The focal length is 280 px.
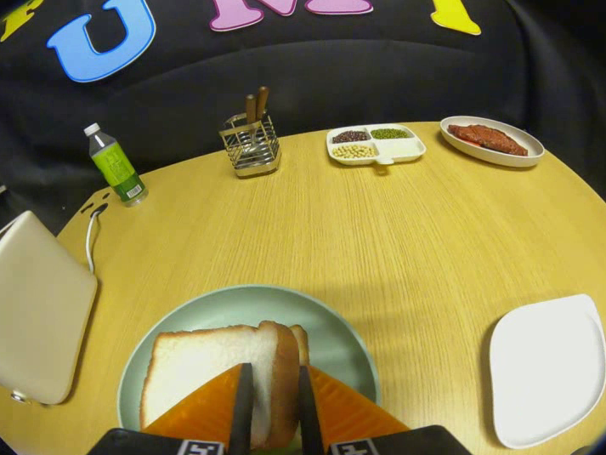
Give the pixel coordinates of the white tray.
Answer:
(547, 369)

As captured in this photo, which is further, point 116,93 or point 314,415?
point 116,93

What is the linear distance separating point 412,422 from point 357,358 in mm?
69

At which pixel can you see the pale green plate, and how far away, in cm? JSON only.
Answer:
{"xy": [237, 294], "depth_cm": 21.5}

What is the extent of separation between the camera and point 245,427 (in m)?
0.077

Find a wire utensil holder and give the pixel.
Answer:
(250, 144)

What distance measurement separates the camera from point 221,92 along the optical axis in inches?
21.13

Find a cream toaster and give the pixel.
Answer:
(20, 309)

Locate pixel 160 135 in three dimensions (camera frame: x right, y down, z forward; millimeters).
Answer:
(-344, -274, 595)

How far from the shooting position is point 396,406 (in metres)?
0.142

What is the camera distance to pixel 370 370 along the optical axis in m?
0.149

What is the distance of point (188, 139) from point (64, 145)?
41.9 centimetres

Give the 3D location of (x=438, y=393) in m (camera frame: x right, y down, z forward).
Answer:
(0.097, 0.124, 0.141)

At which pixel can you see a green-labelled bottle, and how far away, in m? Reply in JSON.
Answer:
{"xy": [114, 165], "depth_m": 0.438}

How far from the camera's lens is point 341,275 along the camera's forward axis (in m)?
0.248

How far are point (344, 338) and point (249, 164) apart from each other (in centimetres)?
34.6

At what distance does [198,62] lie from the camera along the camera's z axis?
1.570ft

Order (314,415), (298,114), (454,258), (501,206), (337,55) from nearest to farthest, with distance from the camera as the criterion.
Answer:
(314,415), (454,258), (501,206), (337,55), (298,114)

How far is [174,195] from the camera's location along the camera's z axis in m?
0.458

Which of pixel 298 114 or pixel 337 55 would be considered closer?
pixel 337 55

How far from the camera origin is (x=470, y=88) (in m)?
0.517

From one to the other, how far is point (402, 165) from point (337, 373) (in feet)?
1.111
